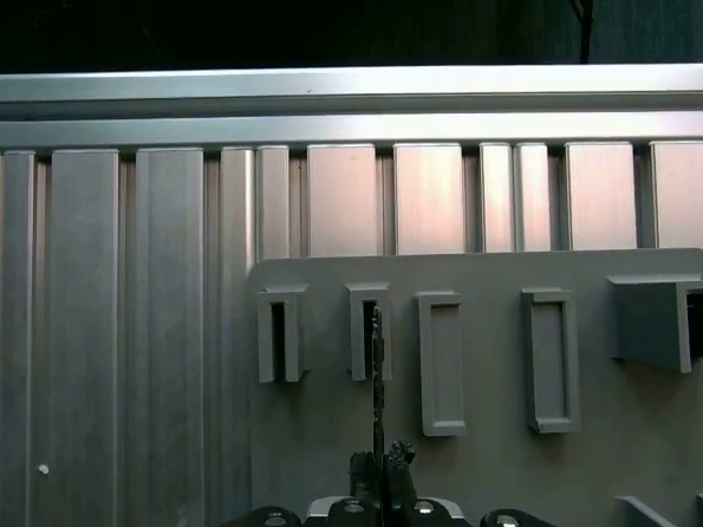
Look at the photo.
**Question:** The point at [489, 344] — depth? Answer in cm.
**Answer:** It's 20.5 centimeters away.

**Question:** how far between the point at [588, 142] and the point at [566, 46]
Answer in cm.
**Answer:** About 103.6 centimeters, straight-line.

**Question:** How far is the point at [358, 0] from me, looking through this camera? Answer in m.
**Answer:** 1.073 meters or so.

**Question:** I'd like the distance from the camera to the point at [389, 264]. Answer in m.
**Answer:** That's 0.206 meters.

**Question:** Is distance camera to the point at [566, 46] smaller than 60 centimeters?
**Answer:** No

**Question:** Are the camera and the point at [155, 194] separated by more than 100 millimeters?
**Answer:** Yes

